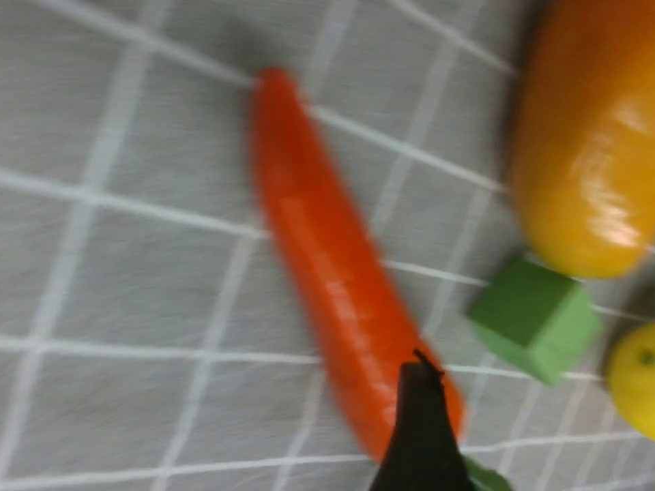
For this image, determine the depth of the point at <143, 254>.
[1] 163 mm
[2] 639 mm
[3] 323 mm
1

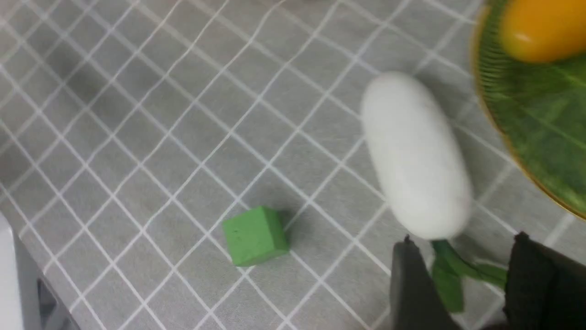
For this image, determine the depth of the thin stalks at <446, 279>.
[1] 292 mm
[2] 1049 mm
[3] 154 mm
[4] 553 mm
1

